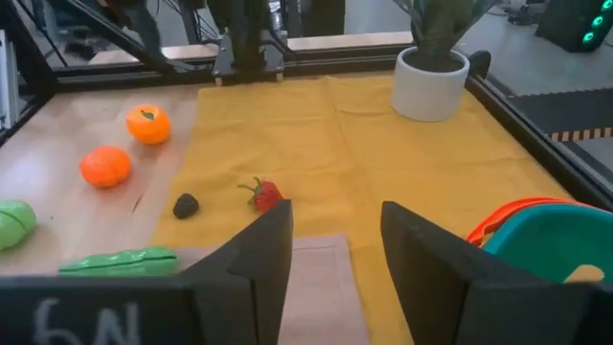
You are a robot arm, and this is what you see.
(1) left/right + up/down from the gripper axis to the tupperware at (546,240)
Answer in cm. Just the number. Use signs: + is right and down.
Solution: 16.4, 6.9
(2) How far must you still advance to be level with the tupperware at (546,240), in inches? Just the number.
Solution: 3.7
